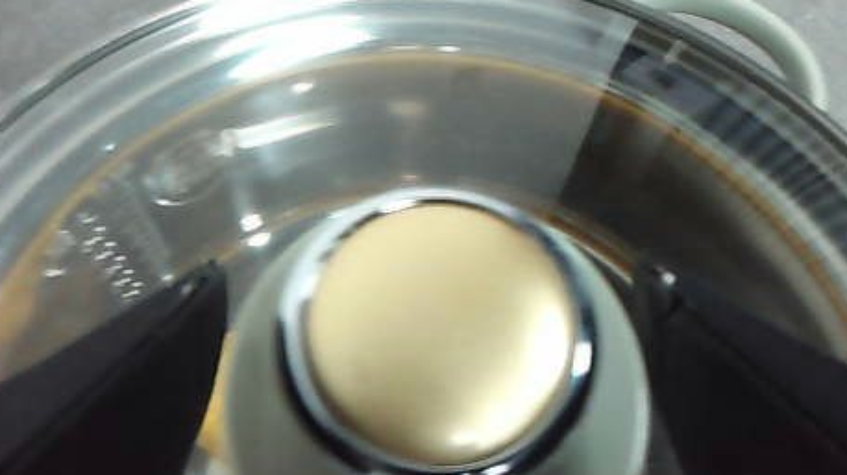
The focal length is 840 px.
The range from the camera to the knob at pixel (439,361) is 11.9 centimeters.
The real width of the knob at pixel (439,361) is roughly 3.8 centimeters.
